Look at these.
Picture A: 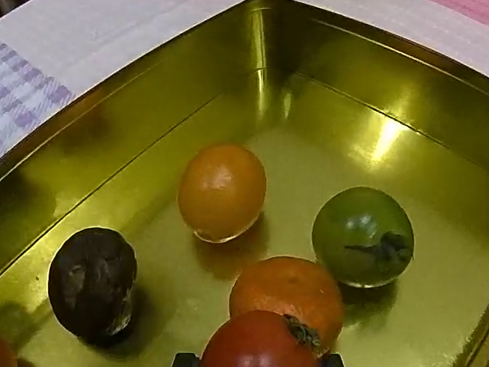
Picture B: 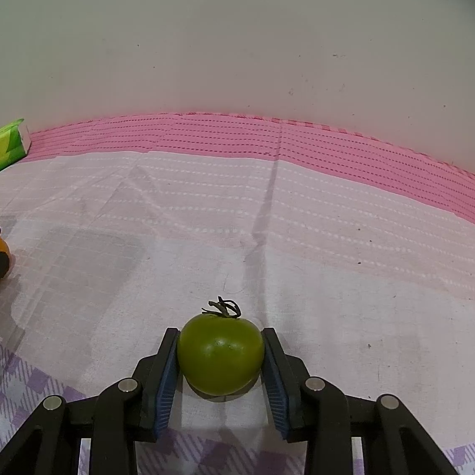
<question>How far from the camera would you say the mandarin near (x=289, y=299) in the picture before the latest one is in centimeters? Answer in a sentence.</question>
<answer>The mandarin near (x=289, y=299) in the picture before the latest one is at a depth of 13.7 centimetres.</answer>
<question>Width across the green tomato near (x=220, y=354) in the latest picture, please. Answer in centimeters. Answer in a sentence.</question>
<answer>The width across the green tomato near (x=220, y=354) in the latest picture works out to 3.7 centimetres.</answer>
